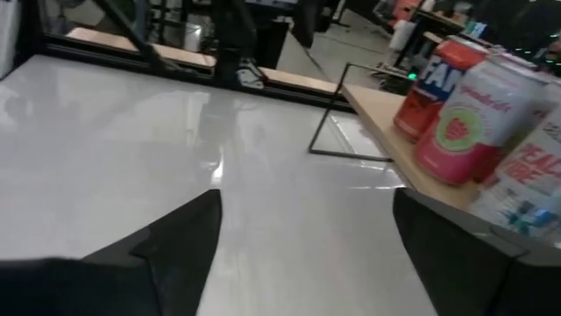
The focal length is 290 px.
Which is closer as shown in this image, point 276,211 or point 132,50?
point 276,211

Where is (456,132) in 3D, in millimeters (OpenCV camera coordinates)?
(168, -25, 275)

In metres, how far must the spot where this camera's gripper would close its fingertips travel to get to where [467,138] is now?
0.233

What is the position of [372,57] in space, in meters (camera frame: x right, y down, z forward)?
(1.271, -1.414, 4.031)

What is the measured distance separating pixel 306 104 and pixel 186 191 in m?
0.419

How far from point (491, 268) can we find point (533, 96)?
0.822 ft

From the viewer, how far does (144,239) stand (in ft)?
0.223

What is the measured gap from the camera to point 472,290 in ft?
0.226

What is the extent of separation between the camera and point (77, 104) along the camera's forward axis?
1.483ft

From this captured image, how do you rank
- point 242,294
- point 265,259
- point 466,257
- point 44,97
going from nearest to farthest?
point 466,257 → point 242,294 → point 265,259 → point 44,97

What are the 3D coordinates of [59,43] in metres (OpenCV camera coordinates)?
(-0.444, -0.226, 0.560)

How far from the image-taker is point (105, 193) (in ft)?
1.114

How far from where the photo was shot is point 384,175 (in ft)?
1.842

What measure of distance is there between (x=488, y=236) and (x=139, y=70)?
65.0 centimetres

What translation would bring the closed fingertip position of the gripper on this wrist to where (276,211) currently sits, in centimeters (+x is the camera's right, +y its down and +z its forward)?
(-2.0, 5.7, 29.3)

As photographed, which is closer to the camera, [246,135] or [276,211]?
[276,211]

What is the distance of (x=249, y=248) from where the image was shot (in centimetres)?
34.2

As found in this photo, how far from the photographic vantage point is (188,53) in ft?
2.385

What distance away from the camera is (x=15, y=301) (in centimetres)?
3.6

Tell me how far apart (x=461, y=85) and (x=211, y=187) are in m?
0.320

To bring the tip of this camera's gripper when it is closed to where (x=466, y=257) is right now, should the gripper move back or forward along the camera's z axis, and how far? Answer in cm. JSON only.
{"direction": "back", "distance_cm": 3.9}

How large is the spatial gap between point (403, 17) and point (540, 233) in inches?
173.65

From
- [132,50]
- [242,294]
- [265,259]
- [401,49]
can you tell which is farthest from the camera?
[401,49]

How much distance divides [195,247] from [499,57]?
1.013 feet

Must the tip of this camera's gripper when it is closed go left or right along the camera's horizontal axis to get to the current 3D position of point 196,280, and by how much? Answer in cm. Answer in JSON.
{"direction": "left", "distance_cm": 3.7}

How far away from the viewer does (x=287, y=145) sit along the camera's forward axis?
543 mm

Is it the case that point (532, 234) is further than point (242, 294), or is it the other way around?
point (242, 294)
